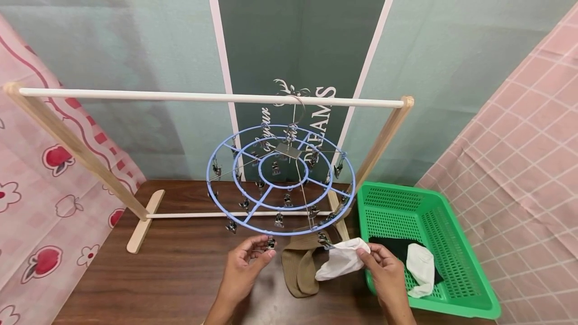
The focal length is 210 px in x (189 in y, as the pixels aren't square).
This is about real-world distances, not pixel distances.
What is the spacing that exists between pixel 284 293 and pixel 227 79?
0.587m

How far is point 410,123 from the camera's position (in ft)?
1.949

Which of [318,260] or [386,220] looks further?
[386,220]

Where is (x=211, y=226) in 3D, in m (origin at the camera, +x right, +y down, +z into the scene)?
(-0.223, 0.214, 0.631)

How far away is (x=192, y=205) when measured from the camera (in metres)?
0.668

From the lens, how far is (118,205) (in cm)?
63.5

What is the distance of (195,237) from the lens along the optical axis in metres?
0.601

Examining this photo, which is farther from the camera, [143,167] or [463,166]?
[143,167]

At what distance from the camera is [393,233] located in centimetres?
62.9

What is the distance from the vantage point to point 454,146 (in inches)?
24.76

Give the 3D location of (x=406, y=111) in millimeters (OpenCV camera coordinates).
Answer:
(199, -93, 340)

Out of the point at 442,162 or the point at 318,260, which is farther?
the point at 442,162

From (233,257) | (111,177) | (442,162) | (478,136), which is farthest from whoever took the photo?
(442,162)

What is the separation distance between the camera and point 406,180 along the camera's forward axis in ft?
2.537

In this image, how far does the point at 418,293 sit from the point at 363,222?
19.7 centimetres

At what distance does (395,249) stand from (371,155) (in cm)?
33.0

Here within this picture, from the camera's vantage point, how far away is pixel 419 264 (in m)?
0.549

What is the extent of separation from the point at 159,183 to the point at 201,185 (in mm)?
146

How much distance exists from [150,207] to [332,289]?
587mm

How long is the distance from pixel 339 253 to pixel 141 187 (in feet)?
2.239

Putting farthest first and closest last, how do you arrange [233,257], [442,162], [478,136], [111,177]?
[442,162] → [478,136] → [111,177] → [233,257]

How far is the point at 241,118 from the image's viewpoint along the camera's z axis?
101.4 cm

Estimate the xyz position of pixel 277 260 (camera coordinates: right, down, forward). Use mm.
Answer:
(-18, 294, 564)
